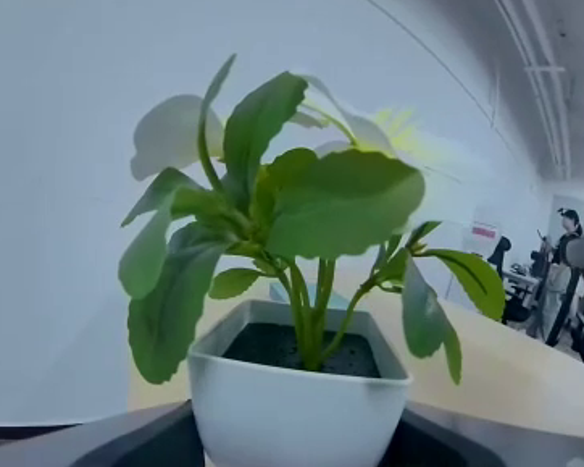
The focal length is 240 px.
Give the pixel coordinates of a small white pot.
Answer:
(299, 399)

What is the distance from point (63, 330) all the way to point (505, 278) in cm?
365.7

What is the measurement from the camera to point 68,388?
55.9 cm

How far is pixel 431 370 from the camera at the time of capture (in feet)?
1.126

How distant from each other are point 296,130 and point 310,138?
0.067 m

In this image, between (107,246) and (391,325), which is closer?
(391,325)

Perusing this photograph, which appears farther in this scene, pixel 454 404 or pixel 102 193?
pixel 102 193

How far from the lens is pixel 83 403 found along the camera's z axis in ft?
1.914

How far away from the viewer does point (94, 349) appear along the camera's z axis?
61.7 cm

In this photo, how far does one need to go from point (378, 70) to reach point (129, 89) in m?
1.053

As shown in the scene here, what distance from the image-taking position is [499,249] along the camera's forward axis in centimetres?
216.3

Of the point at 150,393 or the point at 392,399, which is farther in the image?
the point at 150,393

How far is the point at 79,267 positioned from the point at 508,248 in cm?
328.8

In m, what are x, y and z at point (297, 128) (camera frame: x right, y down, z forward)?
(0.022, -0.395, 0.913)

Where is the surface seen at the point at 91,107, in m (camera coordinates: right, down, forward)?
(-0.555, -0.388, 0.562)

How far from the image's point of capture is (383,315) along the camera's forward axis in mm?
589

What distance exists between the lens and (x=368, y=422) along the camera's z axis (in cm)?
5.2

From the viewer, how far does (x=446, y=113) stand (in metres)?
1.443
